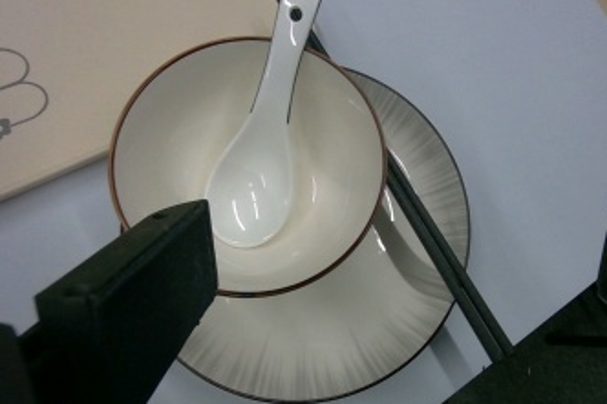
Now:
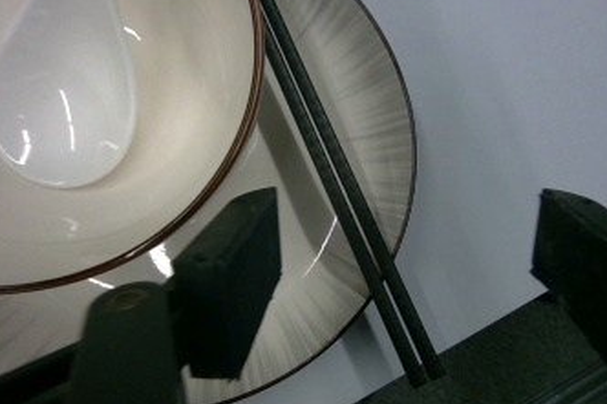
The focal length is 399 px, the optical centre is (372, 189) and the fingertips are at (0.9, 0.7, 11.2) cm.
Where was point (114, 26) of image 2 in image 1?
[285, 144]
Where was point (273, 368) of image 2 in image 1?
[394, 360]
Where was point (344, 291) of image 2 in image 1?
[433, 302]
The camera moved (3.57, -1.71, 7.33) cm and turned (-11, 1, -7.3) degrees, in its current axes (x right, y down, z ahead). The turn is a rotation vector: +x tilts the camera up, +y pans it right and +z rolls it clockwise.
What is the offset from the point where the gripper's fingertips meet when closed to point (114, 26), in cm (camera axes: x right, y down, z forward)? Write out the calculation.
In image 1: (285, 144)
Lens distortion: small
Corrected for the turn = (285, 144) rotated by (11, -1, 7.3) degrees = (285, 52)
Parallax in x = 285 − 114 = 171 px
Pixels from centre = 285 − 372 = -87 px
Depth = (focal length × move right − pixels from centre × move ahead) / parallax = (399 × 3.57 − (-87) × 7.33) / 171 = (1424.43 − (-637.71)) / 171 = 2062.14 / 171 = 12.1 cm
Right of the camera ≈ -8.0 cm
Down from the camera ≈ -5.0 cm
From the fingertips = (right, down, depth) − fingertips = (-8.0, -5.0, 12.1) − (0.9, 0.7, 11.2) = (-8.9, -5.7, 0.9) cm
Is that point where the fingertips would close? no
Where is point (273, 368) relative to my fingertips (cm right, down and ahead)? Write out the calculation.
In image 1: (394, 360)
Lens distortion: small
Corrected for the turn = (394, 360) rotated by (11, -1, 7.3) degrees = (370, 276)
Parallax in x = 370 − 273 = 97 px
Pixels from centre = 370 − 372 = -2 px
Depth = (focal length × move right − pixels from centre × move ahead) / parallax = (399 × 3.57 − (-2) × 7.33) / 97 = (1424.43 − (-14.66)) / 97 = 1439.09 / 97 = 14.8 cm
Right of the camera = (x − centre x) × depth / focal length = (273 − 372) × 14.8 / 399 = -3.7 cm
Down from the camera = (y − centre y) × depth / focal length = (368 − 189) × 14.8 / 399 = 6.6 cm
From the fingertips = (right, down, depth) − fingertips = (-3.7, 6.6, 14.8) − (0.9, 0.7, 11.2) = (-4.6, 5.9, 3.6) cm
Is that point where the fingertips would close? no
